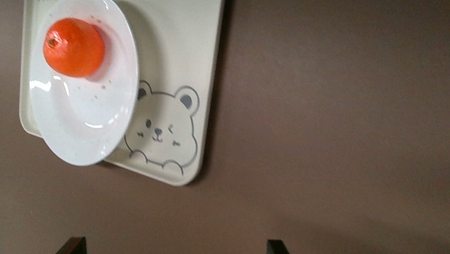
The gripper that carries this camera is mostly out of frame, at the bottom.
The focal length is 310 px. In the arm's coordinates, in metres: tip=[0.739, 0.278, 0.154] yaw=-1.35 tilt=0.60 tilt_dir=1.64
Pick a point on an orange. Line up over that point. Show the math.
Orange: pixel (73, 47)
Where the gripper would land: (277, 191)
Offset right in the picture ≈ -0.237 m
Offset up in the picture ≈ 0.162 m
Picture right, in the arm's axes = (cos(yaw), sin(yaw)) = (cos(-1.35), sin(-1.35)) = (0.219, -0.976)
Picture up, in the arm's axes = (-sin(yaw), cos(yaw)) = (0.976, 0.219)
Move = offset right · picture right + offset up · picture up = -0.237 · (0.219, -0.976) + 0.162 · (0.976, 0.219) = (0.106, 0.267) m
Goal = tip + move = (0.739, 0.278) + (0.106, 0.267) = (0.845, 0.545) m
Distance to move = √(0.106² + 0.267²) = 0.287 m
Lined up already (within 0.02 m)? 0.287 ≥ 0.02, so no
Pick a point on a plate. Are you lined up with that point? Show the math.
Plate: pixel (91, 130)
Where the gripper would land: (277, 191)
Offset right in the picture ≈ -0.273 m
Offset up in the picture ≈ 0.059 m
Picture right, in the arm's axes = (cos(yaw), sin(yaw)) = (cos(-1.35), sin(-1.35)) = (0.219, -0.976)
Picture up, in the arm's axes = (-sin(yaw), cos(yaw)) = (0.976, 0.219)
Move = offset right · picture right + offset up · picture up = -0.273 · (0.219, -0.976) + 0.059 · (0.976, 0.219) = (-0.002, 0.279) m
Goal = tip + move = (0.739, 0.278) + (-0.002, 0.279) = (0.737, 0.557) m
Distance to move = √((-0.002)² + 0.279²) = 0.279 m
Lined up (within 0.02 m)? 0.279 ≥ 0.02, so no
